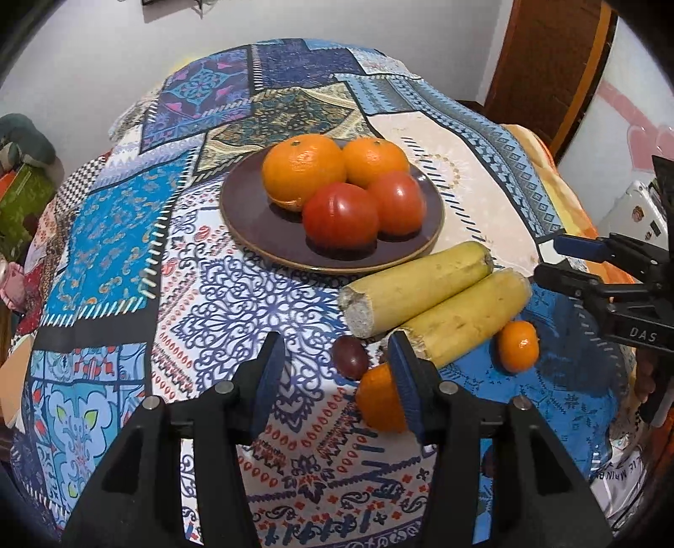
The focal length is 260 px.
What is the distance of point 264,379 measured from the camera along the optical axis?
0.086m

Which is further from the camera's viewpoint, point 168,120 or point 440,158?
point 168,120

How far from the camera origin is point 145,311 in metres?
0.152

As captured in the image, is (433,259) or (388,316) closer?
(388,316)

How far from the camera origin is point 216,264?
0.585 ft

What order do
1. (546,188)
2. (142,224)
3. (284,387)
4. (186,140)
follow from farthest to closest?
1. (186,140)
2. (546,188)
3. (142,224)
4. (284,387)

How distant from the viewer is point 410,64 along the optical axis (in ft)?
4.049

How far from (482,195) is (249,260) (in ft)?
0.760

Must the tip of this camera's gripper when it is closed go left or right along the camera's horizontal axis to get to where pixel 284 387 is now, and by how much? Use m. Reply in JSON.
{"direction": "left", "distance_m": 0.029}

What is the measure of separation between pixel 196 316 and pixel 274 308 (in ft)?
0.182

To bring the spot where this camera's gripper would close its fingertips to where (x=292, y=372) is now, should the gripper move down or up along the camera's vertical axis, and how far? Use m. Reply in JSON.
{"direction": "down", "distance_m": 0.021}

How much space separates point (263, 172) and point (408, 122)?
23.9 cm

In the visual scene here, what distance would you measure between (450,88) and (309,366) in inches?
85.65

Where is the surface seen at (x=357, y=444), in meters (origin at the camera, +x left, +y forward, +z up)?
(-0.010, 0.112, -0.089)

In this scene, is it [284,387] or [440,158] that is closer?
[284,387]

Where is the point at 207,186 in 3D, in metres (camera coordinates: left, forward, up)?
(0.128, 0.221, 0.083)

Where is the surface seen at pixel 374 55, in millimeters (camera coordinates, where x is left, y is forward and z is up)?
(-83, 433, 494)

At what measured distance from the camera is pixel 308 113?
0.313 m

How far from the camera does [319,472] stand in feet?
0.331

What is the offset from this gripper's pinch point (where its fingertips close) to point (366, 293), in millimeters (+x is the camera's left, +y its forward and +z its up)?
(-15, 5, 23)

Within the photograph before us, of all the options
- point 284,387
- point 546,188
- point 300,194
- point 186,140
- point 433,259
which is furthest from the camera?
point 186,140

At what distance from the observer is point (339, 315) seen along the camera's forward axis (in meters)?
0.159

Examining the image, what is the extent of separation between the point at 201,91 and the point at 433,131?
1.312 feet

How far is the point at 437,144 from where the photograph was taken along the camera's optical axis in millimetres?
270

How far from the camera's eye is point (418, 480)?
0.098 metres

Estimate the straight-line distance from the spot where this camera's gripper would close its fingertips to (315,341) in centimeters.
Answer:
2.2
